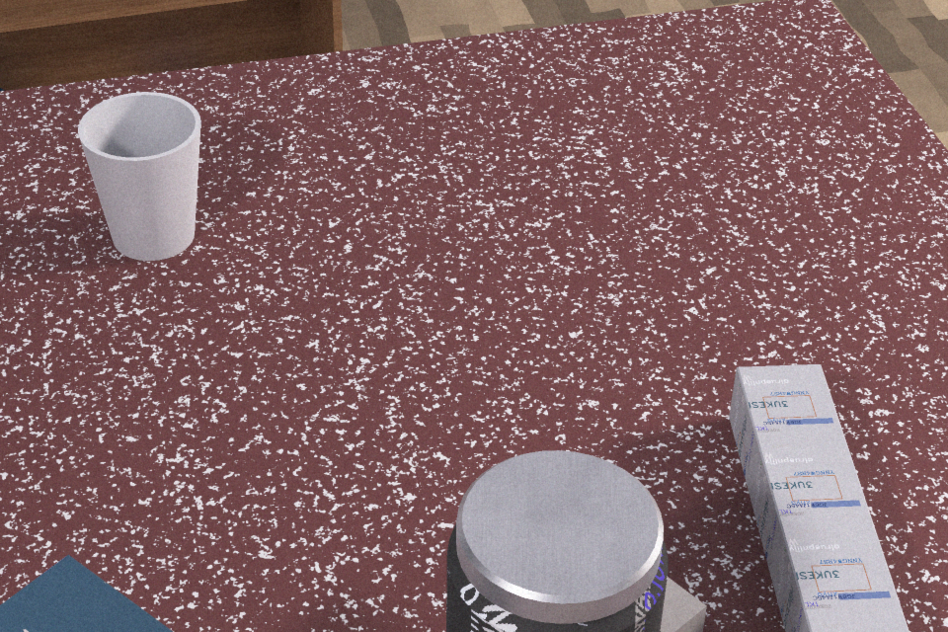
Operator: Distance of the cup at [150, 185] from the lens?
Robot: around 96.2 cm
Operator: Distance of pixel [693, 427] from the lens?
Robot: around 90.8 cm
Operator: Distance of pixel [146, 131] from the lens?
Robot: around 100.8 cm
